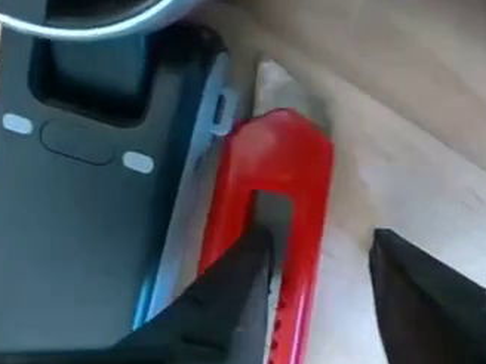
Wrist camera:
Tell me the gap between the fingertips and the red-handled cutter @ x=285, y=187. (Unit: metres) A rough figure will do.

0.02

